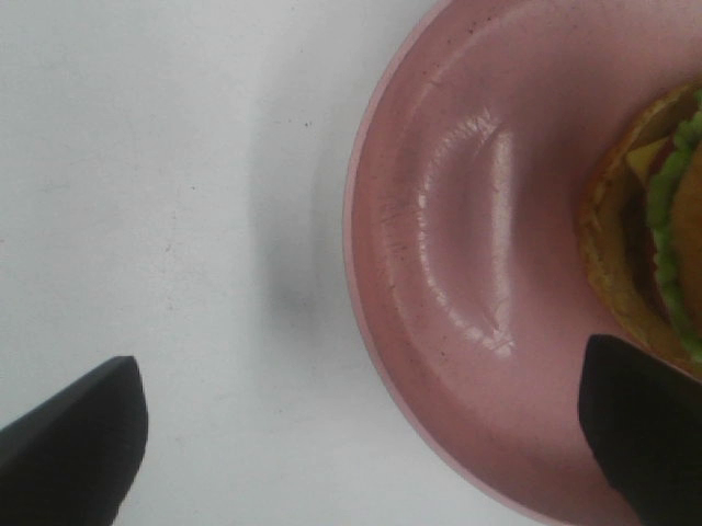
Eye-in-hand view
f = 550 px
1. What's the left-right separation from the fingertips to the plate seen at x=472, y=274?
47 mm right
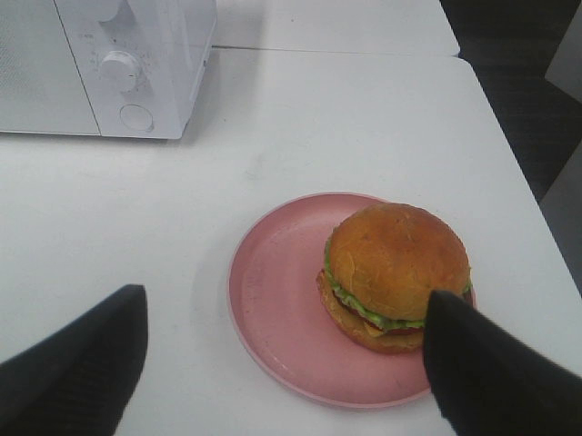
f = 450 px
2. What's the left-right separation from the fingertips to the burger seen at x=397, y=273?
76 mm right
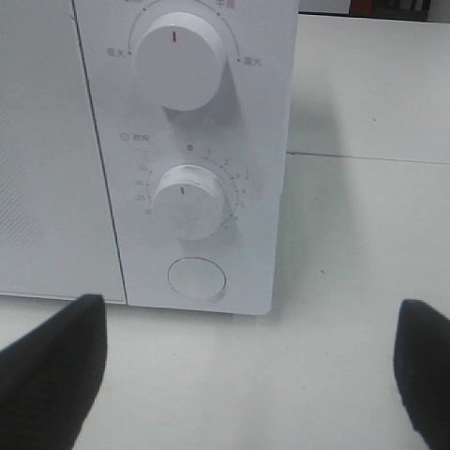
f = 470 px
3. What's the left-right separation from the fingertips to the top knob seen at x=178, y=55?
29 mm left
